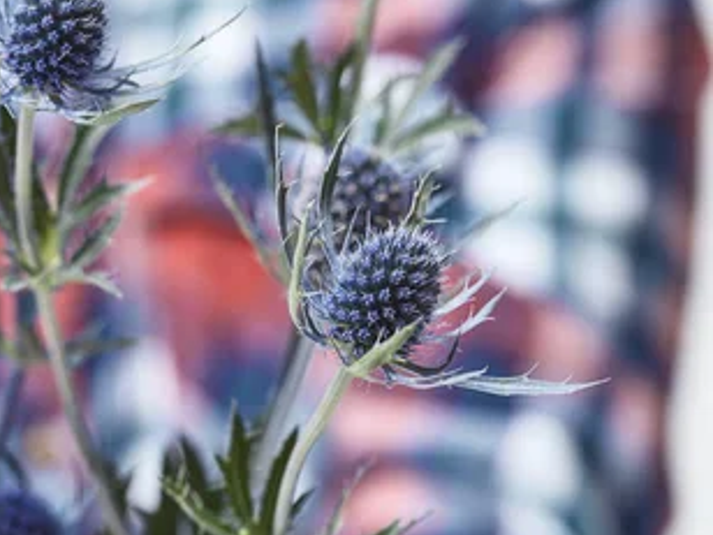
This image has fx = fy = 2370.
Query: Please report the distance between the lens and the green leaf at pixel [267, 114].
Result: Approximately 55.9 centimeters
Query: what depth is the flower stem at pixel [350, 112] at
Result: Approximately 56.3 centimeters
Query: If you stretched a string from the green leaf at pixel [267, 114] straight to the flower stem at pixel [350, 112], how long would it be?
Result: Approximately 2.0 centimeters
